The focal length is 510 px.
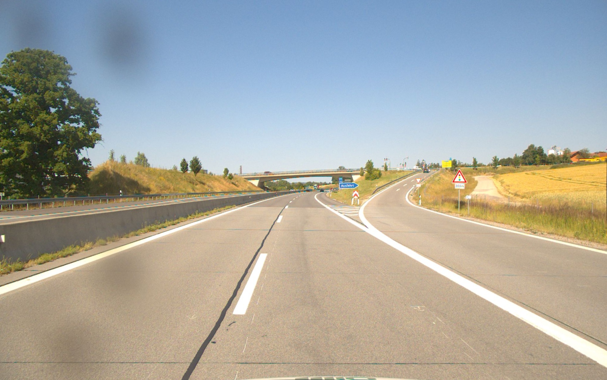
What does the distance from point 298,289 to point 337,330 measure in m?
2.26

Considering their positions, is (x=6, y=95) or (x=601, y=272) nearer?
(x=601, y=272)

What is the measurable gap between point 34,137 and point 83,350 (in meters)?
61.8

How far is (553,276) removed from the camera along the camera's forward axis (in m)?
9.24

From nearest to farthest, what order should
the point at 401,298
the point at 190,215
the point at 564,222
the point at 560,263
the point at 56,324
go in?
the point at 56,324 < the point at 401,298 < the point at 560,263 < the point at 564,222 < the point at 190,215

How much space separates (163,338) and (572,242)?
14040 millimetres

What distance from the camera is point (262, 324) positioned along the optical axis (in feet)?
19.1

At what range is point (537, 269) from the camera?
10.1 meters

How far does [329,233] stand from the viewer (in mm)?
17632

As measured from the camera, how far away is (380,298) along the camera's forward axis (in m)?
7.31

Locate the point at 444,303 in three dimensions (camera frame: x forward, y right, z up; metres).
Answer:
(7.02, 1.87, -1.52)

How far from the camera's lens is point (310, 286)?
8110 mm

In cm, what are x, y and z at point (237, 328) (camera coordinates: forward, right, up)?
(563, -78, -149)

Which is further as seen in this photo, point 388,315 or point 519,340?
point 388,315

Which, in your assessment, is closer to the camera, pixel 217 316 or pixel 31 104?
pixel 217 316

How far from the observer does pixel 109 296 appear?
23.2ft

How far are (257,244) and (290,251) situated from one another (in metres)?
1.69

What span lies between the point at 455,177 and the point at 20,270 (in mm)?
35521

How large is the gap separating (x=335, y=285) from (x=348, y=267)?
197 centimetres

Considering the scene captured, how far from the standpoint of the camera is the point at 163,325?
5691mm

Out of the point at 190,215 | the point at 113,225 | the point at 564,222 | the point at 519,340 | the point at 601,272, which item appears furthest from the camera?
the point at 190,215

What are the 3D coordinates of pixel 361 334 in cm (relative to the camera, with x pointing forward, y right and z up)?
(542, 57, -149)

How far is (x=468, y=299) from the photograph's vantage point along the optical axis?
726cm
